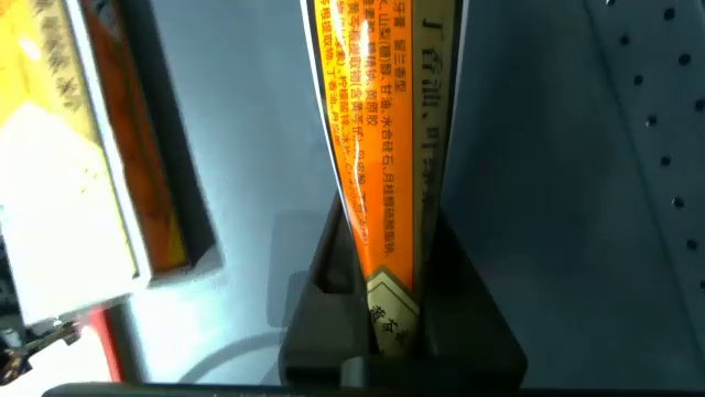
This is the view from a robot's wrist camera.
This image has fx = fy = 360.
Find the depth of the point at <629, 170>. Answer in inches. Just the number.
8.8
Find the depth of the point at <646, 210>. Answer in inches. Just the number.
8.8
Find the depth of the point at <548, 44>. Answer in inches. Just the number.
8.8
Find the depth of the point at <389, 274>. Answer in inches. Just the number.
2.9
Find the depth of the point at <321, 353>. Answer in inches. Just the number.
2.7
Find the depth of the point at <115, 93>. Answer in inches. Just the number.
5.2
